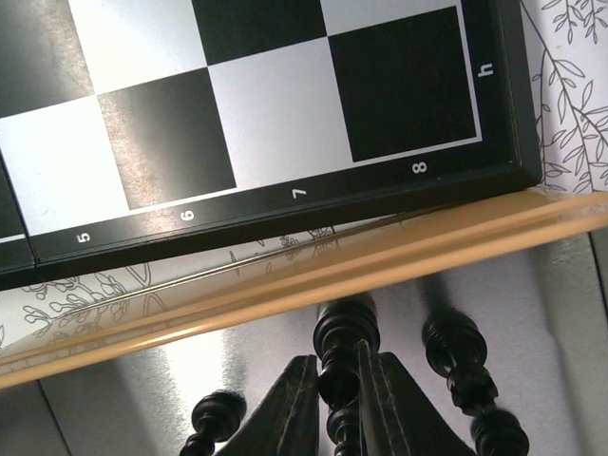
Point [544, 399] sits 11.9 cm from the camera.
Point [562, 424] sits 12.0 cm from the camera.
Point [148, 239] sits 11.8 cm from the camera.
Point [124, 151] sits 11.4 cm from the camera.
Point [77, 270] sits 12.4 cm from the camera.
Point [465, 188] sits 10.2 cm from the camera.
